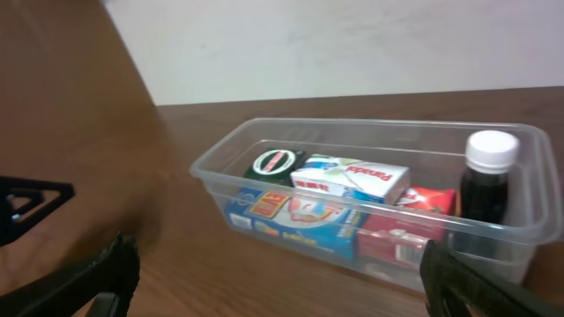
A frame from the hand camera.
side offset from the gripper to the container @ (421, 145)	Right 14 centimetres
the white cap lateral offset from jaws	Right 15 centimetres
the red carton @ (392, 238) lateral position vs fingertips	Right 9 centimetres
fingers to the white cap forward along the approach axis	11 centimetres
